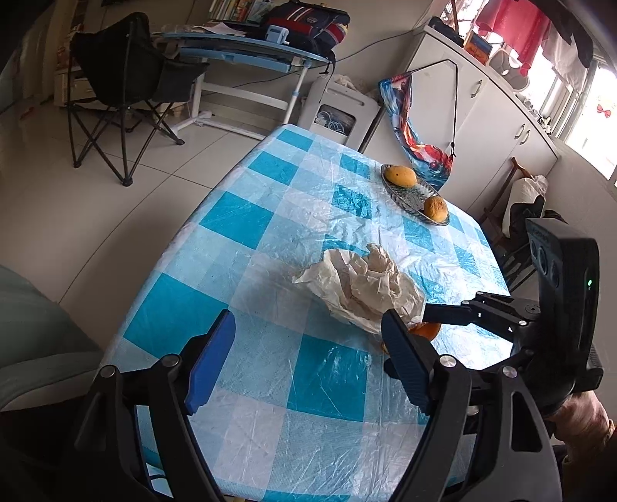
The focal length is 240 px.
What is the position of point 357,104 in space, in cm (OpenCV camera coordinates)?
(25.1, -72.9, 100.7)

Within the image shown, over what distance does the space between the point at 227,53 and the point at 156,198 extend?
2.243ft

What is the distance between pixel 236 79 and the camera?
44.27 inches

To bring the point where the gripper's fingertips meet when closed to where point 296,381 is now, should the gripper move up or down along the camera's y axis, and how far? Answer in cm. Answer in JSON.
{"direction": "down", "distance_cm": 4.8}

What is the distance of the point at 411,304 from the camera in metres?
0.17

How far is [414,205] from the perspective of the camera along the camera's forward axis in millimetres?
368

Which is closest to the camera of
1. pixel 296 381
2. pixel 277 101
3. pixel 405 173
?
pixel 296 381

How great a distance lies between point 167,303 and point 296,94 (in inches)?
48.08

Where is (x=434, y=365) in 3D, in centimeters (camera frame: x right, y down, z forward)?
(4.7, 4.2, 7.2)

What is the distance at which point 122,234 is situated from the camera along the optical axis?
598 millimetres

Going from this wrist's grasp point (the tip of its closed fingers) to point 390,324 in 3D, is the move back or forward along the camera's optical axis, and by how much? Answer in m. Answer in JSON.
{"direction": "back", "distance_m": 0.026}

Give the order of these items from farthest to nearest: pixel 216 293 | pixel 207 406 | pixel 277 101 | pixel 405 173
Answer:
pixel 277 101 → pixel 405 173 → pixel 216 293 → pixel 207 406

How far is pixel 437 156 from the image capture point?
3.459 feet

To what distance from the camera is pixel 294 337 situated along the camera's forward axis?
0.16 meters

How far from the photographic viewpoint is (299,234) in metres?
0.23

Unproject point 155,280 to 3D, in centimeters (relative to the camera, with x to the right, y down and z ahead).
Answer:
(-10.5, 2.1, 14.1)

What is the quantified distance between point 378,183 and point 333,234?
17.7 centimetres

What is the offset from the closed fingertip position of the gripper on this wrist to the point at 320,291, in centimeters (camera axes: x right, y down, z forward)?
(0.9, -0.7, 3.5)

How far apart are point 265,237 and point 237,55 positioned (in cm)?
98.2

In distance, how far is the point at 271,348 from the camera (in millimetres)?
145

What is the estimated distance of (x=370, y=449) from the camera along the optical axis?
4.45 inches

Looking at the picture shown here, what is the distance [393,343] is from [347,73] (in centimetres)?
143.2

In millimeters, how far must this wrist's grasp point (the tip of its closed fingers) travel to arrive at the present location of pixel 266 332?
40

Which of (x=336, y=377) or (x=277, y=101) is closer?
(x=336, y=377)

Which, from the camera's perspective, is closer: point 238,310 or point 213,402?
point 213,402

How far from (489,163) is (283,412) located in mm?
1556

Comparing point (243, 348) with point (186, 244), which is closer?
point (243, 348)
